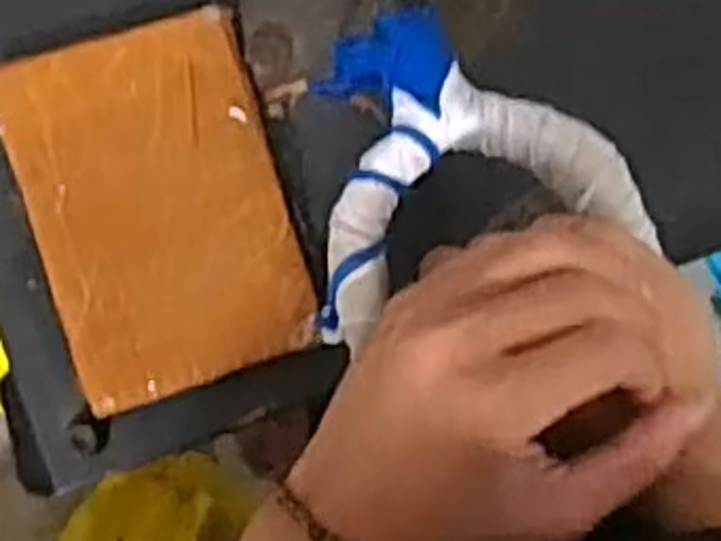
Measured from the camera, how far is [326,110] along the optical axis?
525 mm

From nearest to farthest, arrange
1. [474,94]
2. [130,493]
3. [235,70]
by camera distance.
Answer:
[474,94]
[235,70]
[130,493]

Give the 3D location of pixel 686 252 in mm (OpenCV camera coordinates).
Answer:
(143, -8, 523)

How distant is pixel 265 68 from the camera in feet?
1.708

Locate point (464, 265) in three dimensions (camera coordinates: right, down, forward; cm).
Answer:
(3.3, -0.2, 37.8)

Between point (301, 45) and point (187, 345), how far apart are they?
138 millimetres

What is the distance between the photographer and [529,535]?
0.363 meters

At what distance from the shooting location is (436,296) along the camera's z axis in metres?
0.373

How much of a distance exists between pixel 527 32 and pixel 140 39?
0.167m

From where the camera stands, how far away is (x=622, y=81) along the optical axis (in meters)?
0.530

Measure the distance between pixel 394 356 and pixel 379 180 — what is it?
0.291 feet

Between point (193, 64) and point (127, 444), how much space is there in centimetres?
16.6

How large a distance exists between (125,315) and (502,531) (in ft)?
0.712

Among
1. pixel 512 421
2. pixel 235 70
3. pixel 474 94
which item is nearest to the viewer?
pixel 512 421

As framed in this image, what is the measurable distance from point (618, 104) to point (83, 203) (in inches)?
9.32

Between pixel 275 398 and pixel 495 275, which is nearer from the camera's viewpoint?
pixel 495 275

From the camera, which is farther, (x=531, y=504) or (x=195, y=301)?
(x=195, y=301)

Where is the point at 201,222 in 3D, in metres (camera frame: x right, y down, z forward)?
(-0.068, -0.020, 0.515)

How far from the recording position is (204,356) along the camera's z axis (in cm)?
51.7

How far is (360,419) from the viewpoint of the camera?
37.6cm

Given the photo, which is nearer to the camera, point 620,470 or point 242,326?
point 620,470

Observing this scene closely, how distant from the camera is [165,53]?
19.94 inches

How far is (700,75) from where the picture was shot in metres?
0.530
